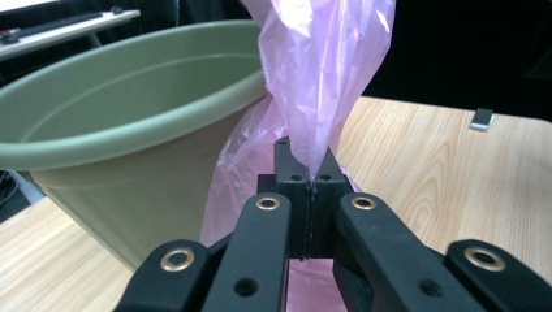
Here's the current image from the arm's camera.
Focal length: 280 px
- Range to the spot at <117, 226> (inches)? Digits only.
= 6.7
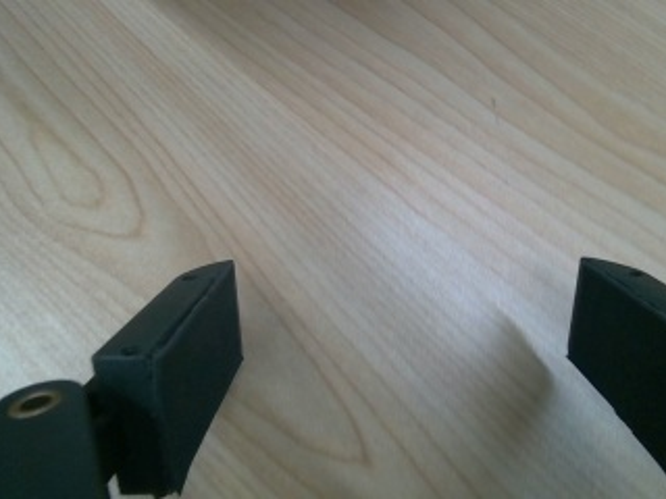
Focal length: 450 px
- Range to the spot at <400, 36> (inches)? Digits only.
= 5.9
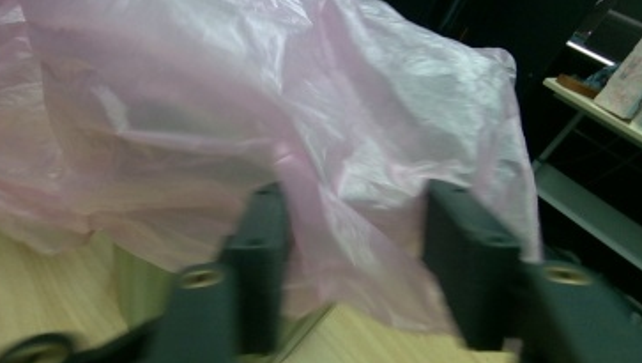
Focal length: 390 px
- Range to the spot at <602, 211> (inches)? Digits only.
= 65.1
